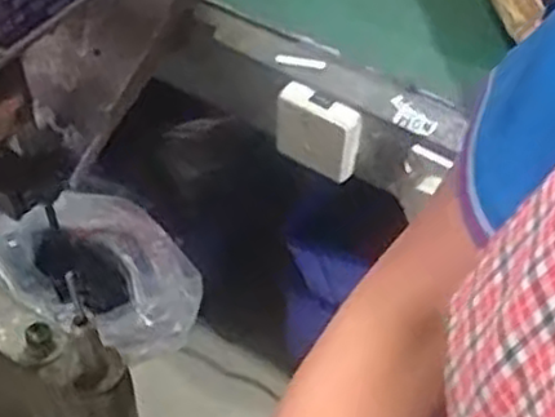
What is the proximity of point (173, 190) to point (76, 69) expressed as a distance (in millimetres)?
1148

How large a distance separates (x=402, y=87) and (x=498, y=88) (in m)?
0.53

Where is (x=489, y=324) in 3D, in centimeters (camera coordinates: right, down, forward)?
(7.2, 4.0, 29.4)

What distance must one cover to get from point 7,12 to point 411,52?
0.96 metres

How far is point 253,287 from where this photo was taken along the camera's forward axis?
1.61 metres

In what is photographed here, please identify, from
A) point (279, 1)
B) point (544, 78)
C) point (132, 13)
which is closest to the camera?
point (544, 78)

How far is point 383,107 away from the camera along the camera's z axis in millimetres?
872

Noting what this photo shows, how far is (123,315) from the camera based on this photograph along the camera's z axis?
0.69 metres

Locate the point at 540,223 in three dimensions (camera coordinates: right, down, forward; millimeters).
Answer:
(85, 5, 279)

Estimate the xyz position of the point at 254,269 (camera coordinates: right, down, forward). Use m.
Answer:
(-0.041, 0.112, 1.615)

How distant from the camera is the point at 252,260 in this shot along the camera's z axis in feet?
5.31

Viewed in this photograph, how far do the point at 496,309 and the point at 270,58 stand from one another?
657 mm

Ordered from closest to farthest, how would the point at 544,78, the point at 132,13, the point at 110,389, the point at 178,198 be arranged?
the point at 544,78 < the point at 132,13 < the point at 110,389 < the point at 178,198

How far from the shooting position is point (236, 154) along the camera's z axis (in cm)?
161.6

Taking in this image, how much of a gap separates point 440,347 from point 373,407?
0.140 ft

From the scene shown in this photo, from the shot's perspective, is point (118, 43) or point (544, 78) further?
point (118, 43)

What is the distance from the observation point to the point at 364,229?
1209mm

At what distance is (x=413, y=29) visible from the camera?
48.56 inches

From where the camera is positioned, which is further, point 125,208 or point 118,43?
point 125,208

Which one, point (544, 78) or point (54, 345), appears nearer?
point (544, 78)

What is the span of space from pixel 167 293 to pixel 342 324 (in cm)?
29.7

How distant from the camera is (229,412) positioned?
58.58 inches

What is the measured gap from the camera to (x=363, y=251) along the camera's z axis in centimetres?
120.9
